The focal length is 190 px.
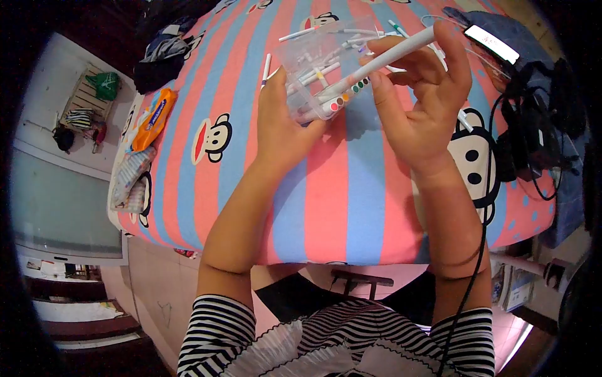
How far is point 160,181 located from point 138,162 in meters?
0.12

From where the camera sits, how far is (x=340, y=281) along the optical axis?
0.79m

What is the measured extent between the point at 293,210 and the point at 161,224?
1.152 feet

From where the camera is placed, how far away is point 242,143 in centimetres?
33.8

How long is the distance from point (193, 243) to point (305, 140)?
0.31 m

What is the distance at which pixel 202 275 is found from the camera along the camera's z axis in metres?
0.27

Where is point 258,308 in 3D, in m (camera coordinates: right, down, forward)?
(-0.125, 0.345, 0.465)

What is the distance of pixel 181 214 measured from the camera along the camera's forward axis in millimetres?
351

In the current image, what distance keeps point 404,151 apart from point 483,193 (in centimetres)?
20.4

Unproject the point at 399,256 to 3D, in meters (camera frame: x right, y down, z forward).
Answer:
(0.151, 0.107, 0.261)

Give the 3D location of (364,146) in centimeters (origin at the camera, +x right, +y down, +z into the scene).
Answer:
(9.0, -6.0, 26.9)

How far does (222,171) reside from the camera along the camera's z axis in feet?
1.09

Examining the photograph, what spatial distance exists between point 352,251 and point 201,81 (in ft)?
1.75

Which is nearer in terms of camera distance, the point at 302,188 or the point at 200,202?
the point at 302,188

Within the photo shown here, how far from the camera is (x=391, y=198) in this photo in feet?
0.82

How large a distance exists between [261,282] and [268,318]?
0.385 ft

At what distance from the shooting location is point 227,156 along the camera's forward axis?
0.34 metres

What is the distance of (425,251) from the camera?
0.23 metres

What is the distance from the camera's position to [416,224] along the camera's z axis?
240mm
